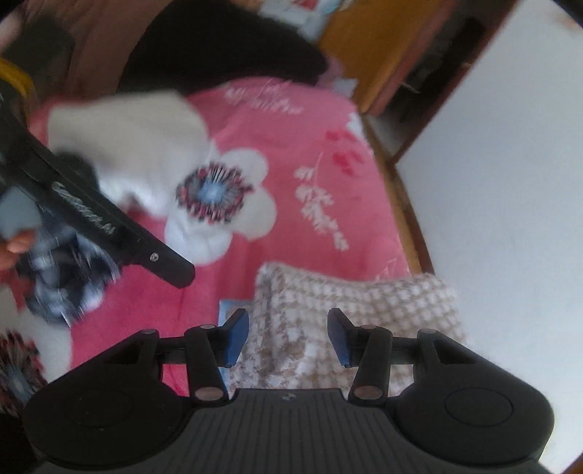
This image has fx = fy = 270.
Which has the lower depth value, the spot at (93,419) or the spot at (74,281)?
The spot at (93,419)

Please tell me the depth of the spot at (62,346) as seen from the camera.
21.3 cm

Which of the spot at (446,227) and the spot at (190,204) is at the front, depth-wise?
The spot at (190,204)

What distance separates the spot at (241,270) from the spot at (74,281)?
20.9 cm

Give the depth of the spot at (241,270) relative to the camera.
34.7 cm

What depth would a depth sensor at the camera report for the spot at (364,64)?
148.1 cm

Find the real distance, not the image one, between the spot at (62,346) and the spot at (93,419).
28.0 cm

